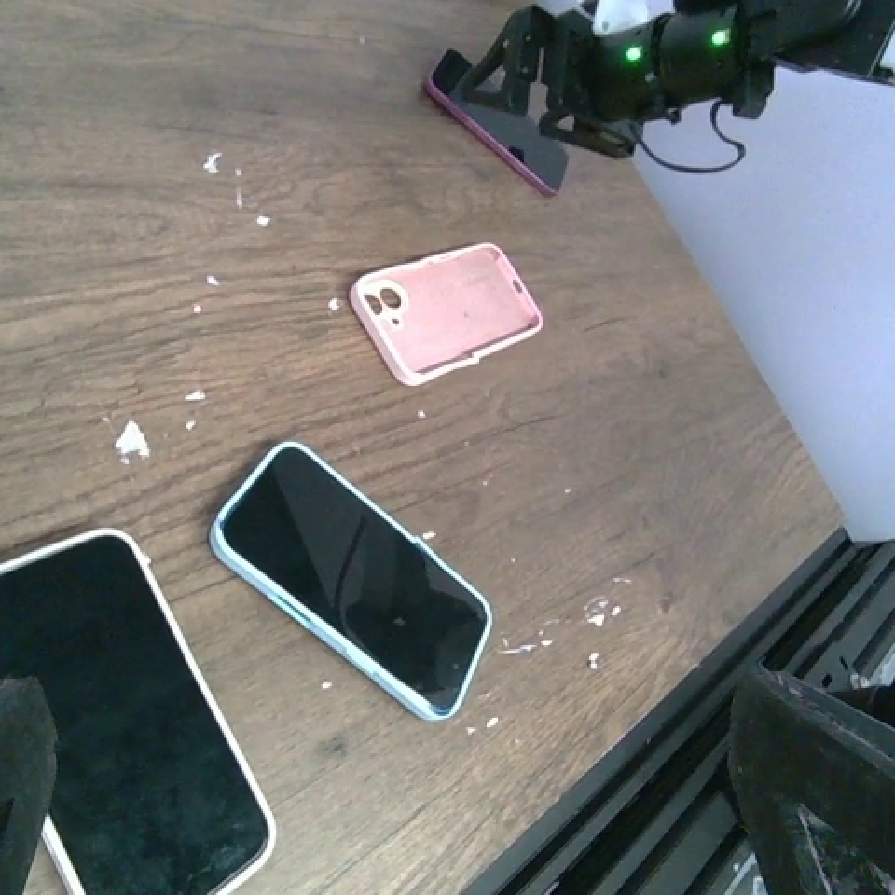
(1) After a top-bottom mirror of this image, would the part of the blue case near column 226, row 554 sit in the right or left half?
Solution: left
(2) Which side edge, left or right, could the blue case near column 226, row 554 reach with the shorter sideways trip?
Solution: left
